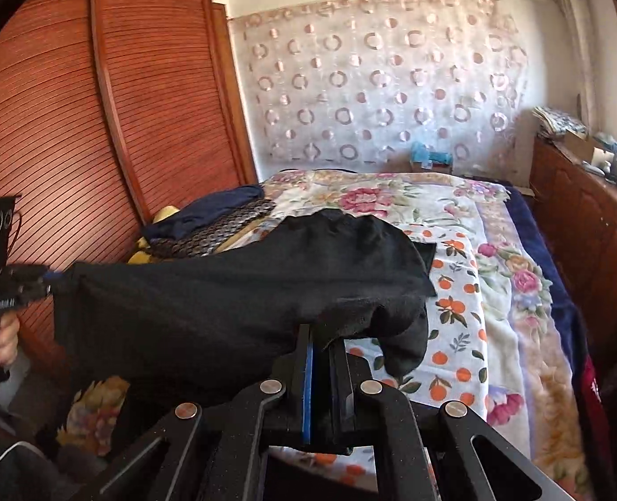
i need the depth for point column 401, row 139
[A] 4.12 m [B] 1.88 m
B

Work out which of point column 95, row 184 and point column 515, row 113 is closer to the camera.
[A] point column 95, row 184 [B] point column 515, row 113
A

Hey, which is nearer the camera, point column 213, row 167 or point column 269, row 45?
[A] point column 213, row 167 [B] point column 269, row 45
A

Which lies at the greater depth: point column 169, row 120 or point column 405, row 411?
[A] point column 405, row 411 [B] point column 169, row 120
B

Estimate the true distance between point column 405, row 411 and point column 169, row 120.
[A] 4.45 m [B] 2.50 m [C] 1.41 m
C

